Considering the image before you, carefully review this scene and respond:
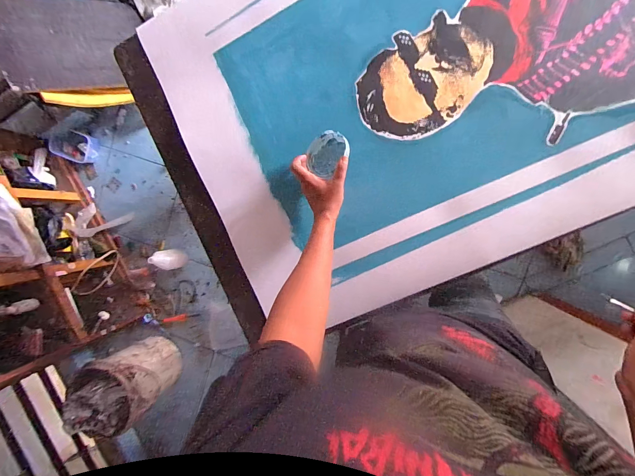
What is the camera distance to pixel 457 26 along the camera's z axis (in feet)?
1.946

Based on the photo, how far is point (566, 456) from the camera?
0.240m

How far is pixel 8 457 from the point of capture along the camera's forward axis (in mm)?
1585

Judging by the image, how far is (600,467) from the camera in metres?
0.227

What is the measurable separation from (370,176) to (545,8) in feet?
1.406

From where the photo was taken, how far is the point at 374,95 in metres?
0.624

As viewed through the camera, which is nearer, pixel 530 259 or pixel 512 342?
pixel 512 342

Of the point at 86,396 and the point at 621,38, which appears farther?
the point at 86,396

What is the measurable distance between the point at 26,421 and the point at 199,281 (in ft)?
3.629

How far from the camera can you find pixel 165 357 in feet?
4.737

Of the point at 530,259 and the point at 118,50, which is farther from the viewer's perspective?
the point at 530,259

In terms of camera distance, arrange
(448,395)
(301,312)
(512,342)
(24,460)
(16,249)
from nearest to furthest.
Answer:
(448,395) < (301,312) < (512,342) < (16,249) < (24,460)

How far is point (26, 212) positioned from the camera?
1129mm

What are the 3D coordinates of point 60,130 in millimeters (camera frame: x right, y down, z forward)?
(-1069, -445, 1297)

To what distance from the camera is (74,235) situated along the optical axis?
1.417 m

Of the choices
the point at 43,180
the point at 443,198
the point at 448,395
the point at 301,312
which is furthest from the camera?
the point at 43,180

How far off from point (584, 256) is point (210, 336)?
1669 millimetres

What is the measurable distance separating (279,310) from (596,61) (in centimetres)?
70.5

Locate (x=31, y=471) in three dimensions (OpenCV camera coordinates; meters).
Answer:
(-1.515, 1.236, 1.657)

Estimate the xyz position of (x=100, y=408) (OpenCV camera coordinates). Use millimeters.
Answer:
(-866, 681, 1247)

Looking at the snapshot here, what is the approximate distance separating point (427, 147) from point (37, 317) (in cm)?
144.6

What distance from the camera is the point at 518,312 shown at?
1.132 meters

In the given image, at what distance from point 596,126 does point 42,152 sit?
200.7 centimetres
